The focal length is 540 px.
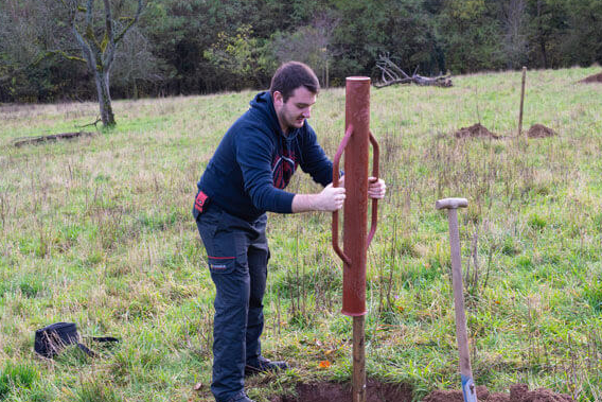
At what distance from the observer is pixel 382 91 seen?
23398 millimetres

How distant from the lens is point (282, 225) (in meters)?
6.93

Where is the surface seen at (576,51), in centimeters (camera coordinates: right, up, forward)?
(2068, 1124, 4025)

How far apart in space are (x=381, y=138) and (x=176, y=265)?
21.9ft

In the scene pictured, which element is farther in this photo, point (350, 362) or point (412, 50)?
point (412, 50)

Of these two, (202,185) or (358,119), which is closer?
(358,119)

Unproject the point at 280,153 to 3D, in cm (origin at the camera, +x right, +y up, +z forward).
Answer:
(-12, 28, 324)

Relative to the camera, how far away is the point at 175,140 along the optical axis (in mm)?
14755

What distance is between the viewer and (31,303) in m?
5.25

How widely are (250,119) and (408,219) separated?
3810 millimetres

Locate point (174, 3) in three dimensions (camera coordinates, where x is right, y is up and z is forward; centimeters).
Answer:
(-1043, 1626, 4499)

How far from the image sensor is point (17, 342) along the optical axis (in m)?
4.45

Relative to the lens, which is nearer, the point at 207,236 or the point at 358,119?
the point at 358,119

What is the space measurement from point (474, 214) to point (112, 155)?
9326 millimetres

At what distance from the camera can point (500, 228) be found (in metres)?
5.79

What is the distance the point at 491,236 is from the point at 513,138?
17.7ft

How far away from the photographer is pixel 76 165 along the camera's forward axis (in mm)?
11580

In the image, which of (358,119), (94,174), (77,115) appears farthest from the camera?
(77,115)

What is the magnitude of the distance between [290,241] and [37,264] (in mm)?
2851

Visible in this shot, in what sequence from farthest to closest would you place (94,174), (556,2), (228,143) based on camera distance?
(556,2)
(94,174)
(228,143)

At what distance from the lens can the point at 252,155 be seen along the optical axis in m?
2.95

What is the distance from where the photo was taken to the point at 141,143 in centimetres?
1471

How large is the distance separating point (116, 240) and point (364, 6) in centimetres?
4196
